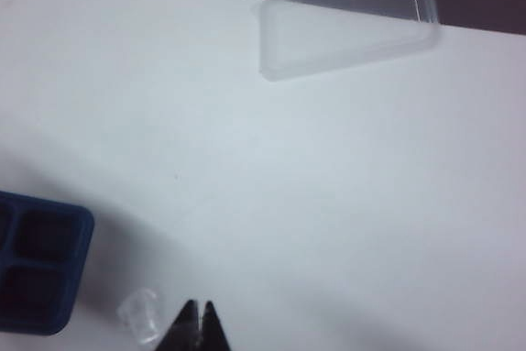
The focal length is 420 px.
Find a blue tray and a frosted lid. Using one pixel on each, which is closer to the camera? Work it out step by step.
Blue tray: at (8, 258), depth ≈ 22.6 cm
Frosted lid: at (349, 16), depth ≈ 29.8 cm
Comparison: 22.6 < 29.8
Closer to the camera: blue tray
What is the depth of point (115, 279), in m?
0.295
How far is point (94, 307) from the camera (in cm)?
29.3
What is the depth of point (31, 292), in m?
0.234
